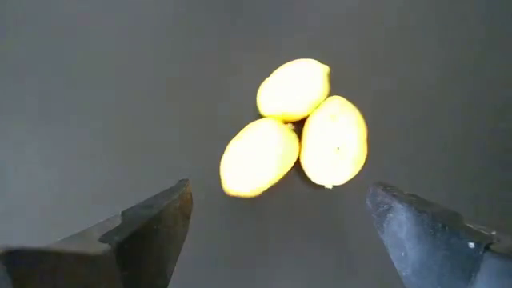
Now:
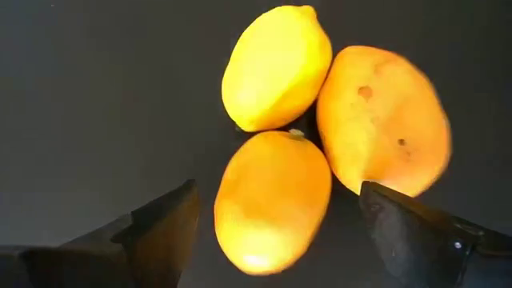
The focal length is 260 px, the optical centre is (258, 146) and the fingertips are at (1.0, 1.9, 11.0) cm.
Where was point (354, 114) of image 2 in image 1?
[323, 128]
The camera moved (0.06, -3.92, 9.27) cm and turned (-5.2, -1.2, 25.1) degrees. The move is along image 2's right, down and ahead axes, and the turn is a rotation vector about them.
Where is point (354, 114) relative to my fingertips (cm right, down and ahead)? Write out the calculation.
In image 1: (323, 128)
Lens distortion: small
Corrected for the turn = (323, 128) rotated by (5.2, 1.2, -25.1) degrees = (310, 77)
Disparity in x = 310 - 354 = -44 px
Pixels from centre = 310 - 258 = 52 px
Depth = (focal length * move right - pixels from centre * move ahead) / disparity = (260 * 0.06 - 52 * 9.27) / (-44) = (15.6 - 482.04) / (-44) = -466.44 / (-44) = 10.6 cm
Right of the camera = (x - centre x) * depth / focal length = (354 - 258) * 10.6 / 260 = 3.9 cm
Down from the camera = (y - centre y) * depth / focal length = (114 - 146) * 10.6 / 260 = -1.3 cm
Offset = (right, down, depth) - fingertips = (3.9, -1.3, 10.6) - (1.0, 1.9, 11.0) = (2.9, -3.2, -0.4) cm
Between the fingers? no
